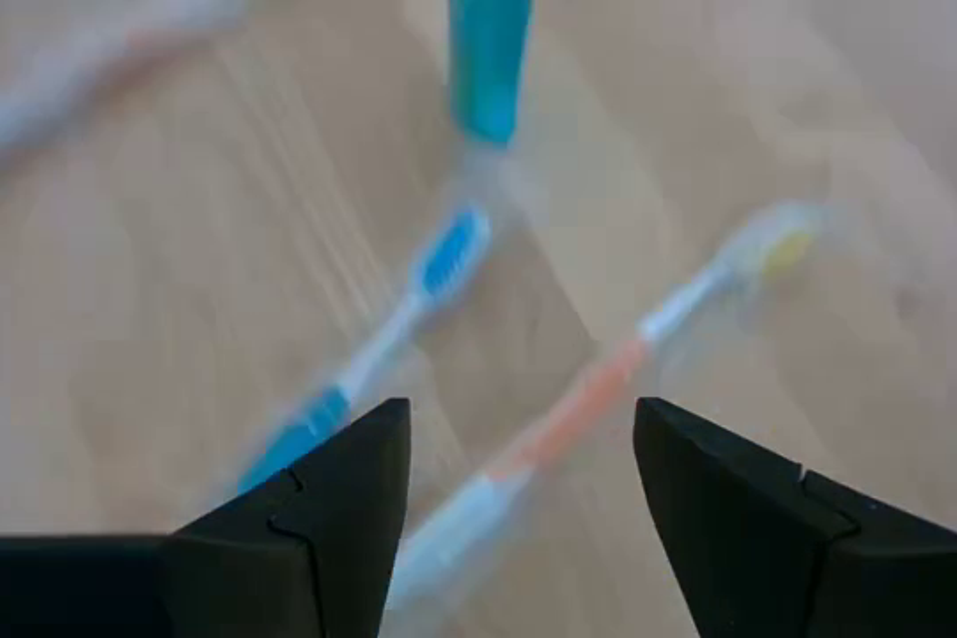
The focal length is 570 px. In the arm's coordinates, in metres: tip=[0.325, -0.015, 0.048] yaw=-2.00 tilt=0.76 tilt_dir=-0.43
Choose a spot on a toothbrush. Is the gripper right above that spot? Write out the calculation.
Toothbrush: at (447, 266)
Where the gripper would land: (504, 464)
Offset right in the picture ≈ -0.016 m
Offset up in the picture ≈ 0.060 m
Picture right, in the arm's axes = (cos(yaw), sin(yaw)) = (cos(-2.00), sin(-2.00)) = (-0.416, -0.909)
Picture up, in the arm's axes = (-sin(yaw), cos(yaw)) = (0.909, -0.416)
Move = offset right × picture right + offset up × picture up = -0.016 × (-0.416, -0.909) + 0.060 × (0.909, -0.416) = (0.061, -0.010) m
Goal = tip + move = (0.325, -0.015) + (0.061, -0.010) = (0.386, -0.025) m
Length of the move = √(0.061² + (-0.010)²) = 0.062 m
Lined up (within 0.02 m)? 0.062 ≥ 0.02, so no
